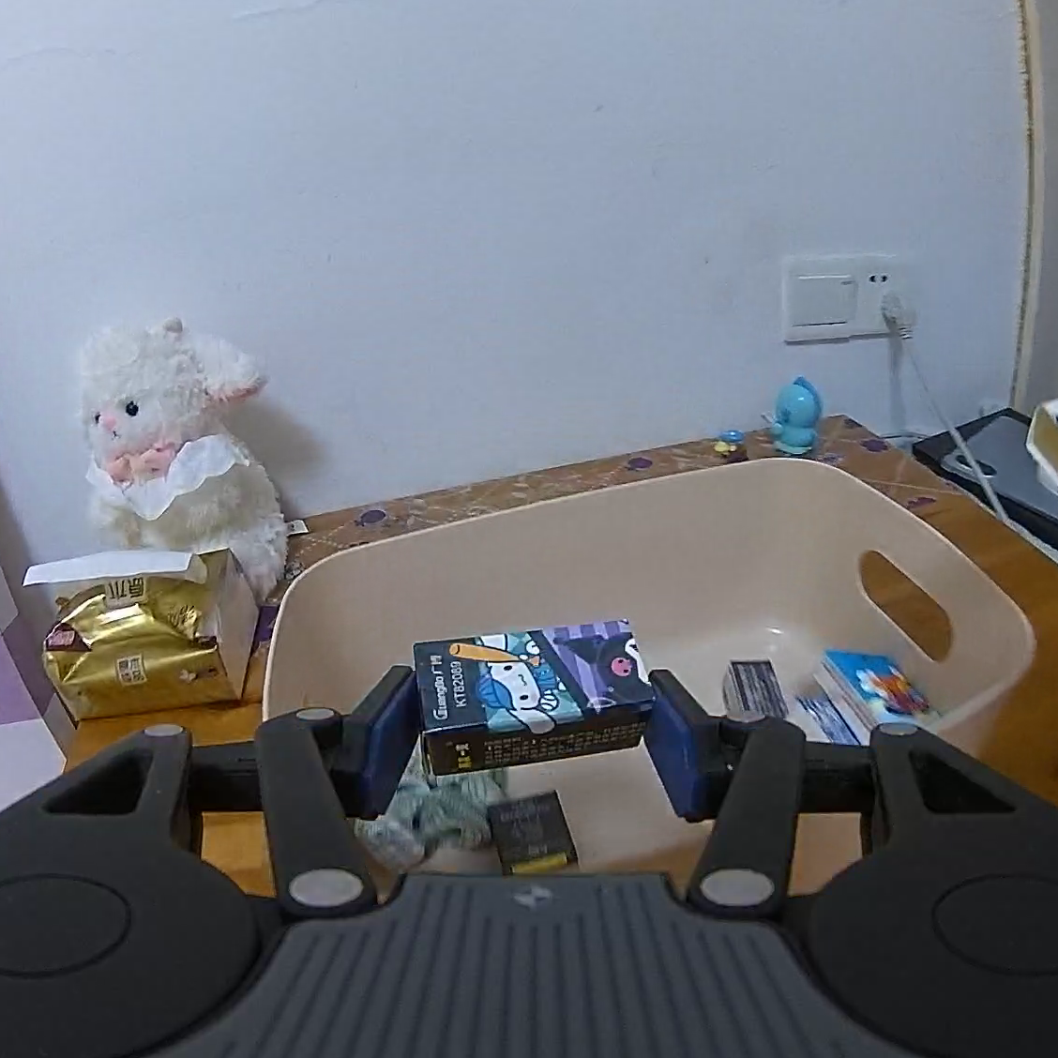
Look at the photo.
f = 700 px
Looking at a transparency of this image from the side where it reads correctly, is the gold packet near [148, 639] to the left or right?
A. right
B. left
B.
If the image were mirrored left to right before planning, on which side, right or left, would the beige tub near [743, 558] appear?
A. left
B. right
A.
